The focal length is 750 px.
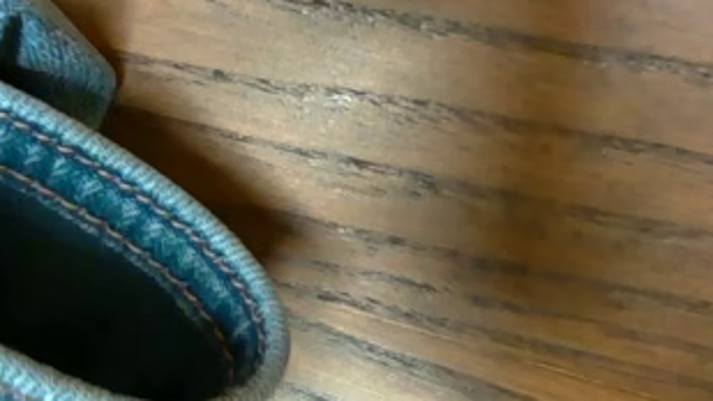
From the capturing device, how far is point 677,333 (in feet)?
0.300

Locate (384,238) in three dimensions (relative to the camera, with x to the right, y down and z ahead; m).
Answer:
(0.003, 0.005, 0.094)

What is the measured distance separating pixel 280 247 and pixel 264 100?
0.061 feet

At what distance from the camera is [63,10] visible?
92 mm

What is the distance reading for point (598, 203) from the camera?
89mm

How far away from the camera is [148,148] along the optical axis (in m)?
0.095

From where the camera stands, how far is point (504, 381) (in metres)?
0.096

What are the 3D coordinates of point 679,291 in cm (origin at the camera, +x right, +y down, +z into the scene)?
(3.8, 1.1, 9.0)

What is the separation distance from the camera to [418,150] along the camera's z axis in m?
0.090

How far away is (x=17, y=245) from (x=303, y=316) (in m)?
0.037

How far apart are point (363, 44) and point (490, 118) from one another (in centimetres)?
1.7

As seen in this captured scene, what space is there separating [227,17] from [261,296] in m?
0.033

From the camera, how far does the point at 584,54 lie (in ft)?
0.281

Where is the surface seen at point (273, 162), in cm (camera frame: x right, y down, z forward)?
(-1.0, -0.5, 9.3)

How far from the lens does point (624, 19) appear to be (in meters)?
0.084

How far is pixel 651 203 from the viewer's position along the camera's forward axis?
3.48 inches
